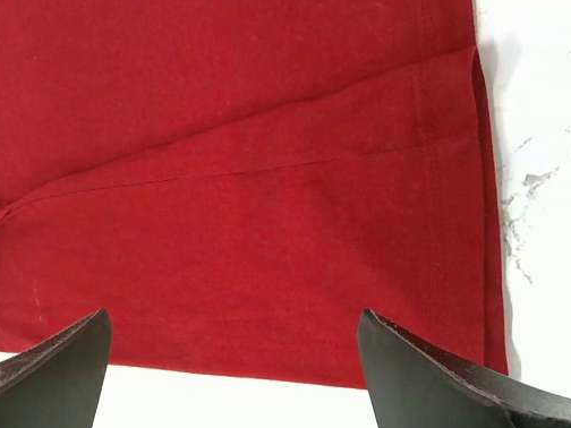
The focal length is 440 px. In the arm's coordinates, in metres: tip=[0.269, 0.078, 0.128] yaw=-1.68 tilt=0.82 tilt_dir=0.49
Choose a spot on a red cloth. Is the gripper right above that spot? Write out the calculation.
Red cloth: at (236, 170)
Going straight down, the gripper lands at: (341, 261)
Gap right in the image: about -0.064 m
Gap up in the image: about 0.049 m
Image right, in the arm's axes = (cos(yaw), sin(yaw)) = (cos(-1.68), sin(-1.68)) = (-0.109, -0.994)
Image up, in the arm's axes = (-sin(yaw), cos(yaw)) = (0.994, -0.109)
Move = gap right * image right + gap up * image up = -0.064 * (-0.109, -0.994) + 0.049 * (0.994, -0.109) = (0.056, 0.058) m
New position = tip + move = (0.269, 0.078) + (0.056, 0.058) = (0.325, 0.136) m
Length of the move = sqrt(0.056^2 + 0.058^2) = 0.081 m
Lined up (within 0.02 m)? 0.081 >= 0.02, so no
